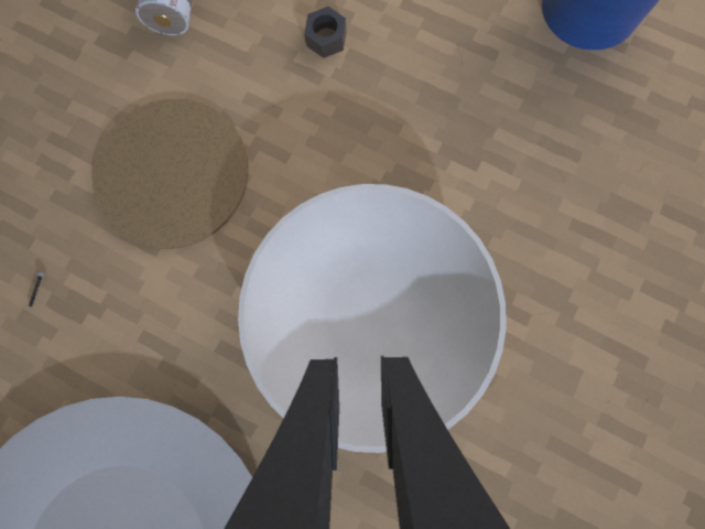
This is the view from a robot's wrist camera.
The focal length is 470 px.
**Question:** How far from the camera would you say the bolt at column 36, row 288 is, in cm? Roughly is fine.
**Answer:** 30 cm

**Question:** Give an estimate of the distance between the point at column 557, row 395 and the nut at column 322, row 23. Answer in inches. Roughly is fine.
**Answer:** 11 in

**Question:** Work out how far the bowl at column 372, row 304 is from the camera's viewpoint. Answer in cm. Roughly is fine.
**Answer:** 29 cm

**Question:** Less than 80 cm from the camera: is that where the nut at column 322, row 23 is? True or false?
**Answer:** True

